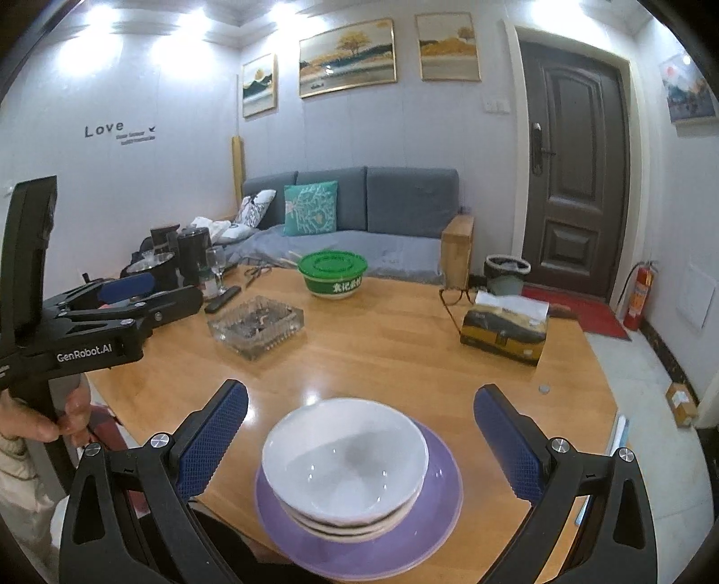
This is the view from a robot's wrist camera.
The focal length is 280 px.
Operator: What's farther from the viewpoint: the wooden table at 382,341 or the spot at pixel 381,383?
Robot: the wooden table at 382,341
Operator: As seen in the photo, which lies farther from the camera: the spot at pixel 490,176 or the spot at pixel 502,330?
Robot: the spot at pixel 490,176
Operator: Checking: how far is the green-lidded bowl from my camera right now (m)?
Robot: 0.640 m
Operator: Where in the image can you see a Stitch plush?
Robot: no Stitch plush in view
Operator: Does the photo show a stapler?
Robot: nope
